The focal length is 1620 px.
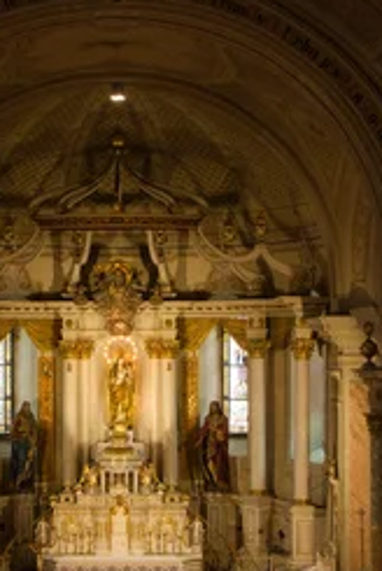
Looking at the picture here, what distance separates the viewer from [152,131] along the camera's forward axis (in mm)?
32174

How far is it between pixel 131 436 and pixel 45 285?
3.60 meters

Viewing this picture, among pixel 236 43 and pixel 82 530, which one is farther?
pixel 82 530

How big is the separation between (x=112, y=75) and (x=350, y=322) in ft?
19.6

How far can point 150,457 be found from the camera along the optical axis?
107 ft

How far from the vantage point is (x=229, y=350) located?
33.8 m

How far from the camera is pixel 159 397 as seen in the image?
107 ft

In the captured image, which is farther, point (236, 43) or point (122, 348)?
point (122, 348)

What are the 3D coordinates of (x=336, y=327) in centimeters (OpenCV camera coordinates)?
(252, 73, 2818)

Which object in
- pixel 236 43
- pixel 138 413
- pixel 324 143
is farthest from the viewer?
pixel 138 413

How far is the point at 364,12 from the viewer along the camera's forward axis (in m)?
22.0

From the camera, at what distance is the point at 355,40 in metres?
22.4

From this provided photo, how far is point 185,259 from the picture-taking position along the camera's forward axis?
108 feet

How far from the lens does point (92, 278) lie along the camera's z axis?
3239 cm

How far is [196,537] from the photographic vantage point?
30157 mm

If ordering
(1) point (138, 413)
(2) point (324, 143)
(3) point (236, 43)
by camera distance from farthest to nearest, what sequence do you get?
(1) point (138, 413) → (2) point (324, 143) → (3) point (236, 43)

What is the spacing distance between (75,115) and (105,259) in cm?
317

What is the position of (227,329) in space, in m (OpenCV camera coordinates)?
(0.73, 0.90, 32.84)

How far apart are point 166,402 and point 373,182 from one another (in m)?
10.7

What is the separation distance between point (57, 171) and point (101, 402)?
15.5ft

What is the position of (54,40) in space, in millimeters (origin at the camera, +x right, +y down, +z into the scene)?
(-2209, -3963, 26239)

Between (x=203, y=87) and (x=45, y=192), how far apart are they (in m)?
5.27

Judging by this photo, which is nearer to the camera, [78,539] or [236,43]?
[236,43]
